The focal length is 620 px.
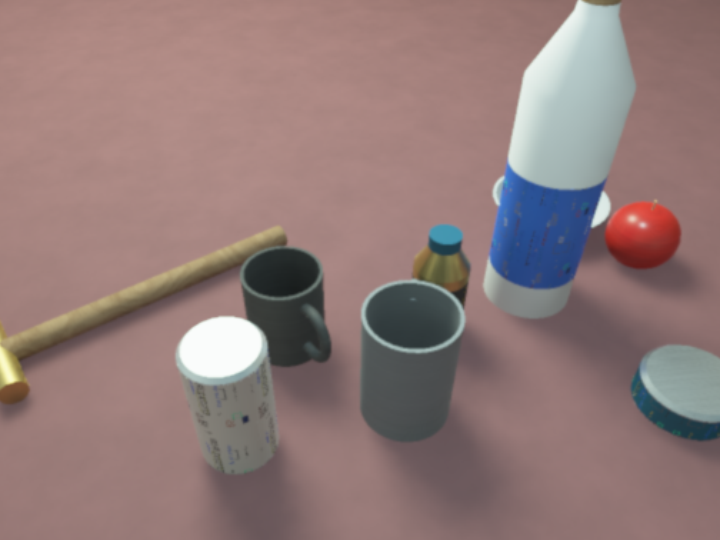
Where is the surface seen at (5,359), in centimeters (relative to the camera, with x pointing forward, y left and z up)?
(55.8, 32.7, -8.2)

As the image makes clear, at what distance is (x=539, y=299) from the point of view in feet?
2.06

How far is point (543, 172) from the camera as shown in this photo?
0.54 meters

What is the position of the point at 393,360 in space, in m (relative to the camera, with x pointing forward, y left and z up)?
(0.465, -0.025, -0.068)

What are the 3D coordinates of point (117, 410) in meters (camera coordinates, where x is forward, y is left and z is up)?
(0.547, 0.218, -0.127)

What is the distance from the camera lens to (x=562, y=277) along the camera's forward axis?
2.013 feet

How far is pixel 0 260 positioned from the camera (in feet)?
2.32

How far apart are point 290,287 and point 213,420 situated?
19.8 cm

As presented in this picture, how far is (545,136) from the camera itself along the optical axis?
1.716 ft

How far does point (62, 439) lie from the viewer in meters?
0.52

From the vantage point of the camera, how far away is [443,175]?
85.3cm

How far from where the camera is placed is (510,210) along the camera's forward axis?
0.59 meters

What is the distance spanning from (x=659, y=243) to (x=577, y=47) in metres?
0.27

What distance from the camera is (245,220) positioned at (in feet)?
2.52

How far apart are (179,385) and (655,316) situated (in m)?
0.48
